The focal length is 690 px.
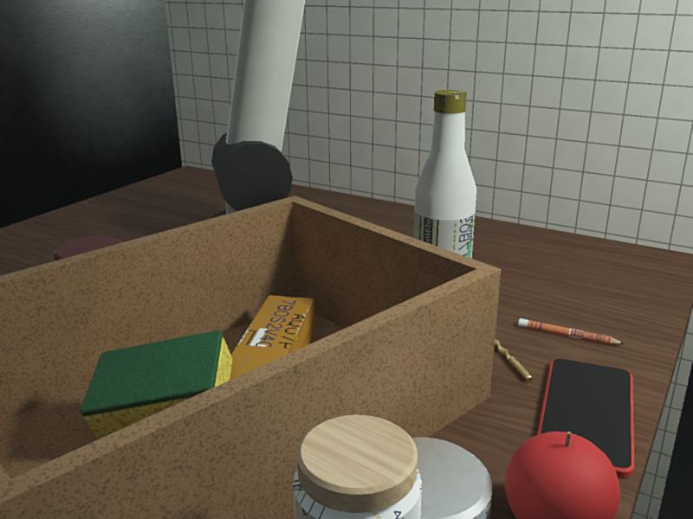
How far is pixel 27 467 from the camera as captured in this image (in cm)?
50.5

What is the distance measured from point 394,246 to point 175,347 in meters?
0.207

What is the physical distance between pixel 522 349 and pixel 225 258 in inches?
11.77

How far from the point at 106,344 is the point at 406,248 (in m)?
0.275

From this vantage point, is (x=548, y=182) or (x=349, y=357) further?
(x=548, y=182)

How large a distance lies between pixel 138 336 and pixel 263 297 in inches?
5.50

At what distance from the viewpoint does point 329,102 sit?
107.4 cm

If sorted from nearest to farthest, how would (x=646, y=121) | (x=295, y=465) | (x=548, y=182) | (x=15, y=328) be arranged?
(x=295, y=465), (x=15, y=328), (x=646, y=121), (x=548, y=182)

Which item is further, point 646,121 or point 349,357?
point 646,121

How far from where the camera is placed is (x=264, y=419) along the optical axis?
1.340 ft

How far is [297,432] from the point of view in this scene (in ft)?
1.417

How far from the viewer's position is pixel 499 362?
0.639 metres

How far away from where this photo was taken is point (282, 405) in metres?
0.416

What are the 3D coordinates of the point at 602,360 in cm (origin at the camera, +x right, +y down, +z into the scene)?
(23.9, 9.4, 64.1)

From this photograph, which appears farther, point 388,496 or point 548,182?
point 548,182

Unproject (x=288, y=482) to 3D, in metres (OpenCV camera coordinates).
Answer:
(-0.037, 0.143, 0.440)

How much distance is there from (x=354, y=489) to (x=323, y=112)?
0.843m

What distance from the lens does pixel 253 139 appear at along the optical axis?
83.4 cm

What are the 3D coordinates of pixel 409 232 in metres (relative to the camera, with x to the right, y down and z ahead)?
(0.087, -0.038, 0.952)

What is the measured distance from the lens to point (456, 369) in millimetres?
539

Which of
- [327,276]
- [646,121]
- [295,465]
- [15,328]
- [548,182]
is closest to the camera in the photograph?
[295,465]

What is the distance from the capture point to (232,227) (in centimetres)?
65.9

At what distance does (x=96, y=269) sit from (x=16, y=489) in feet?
0.926
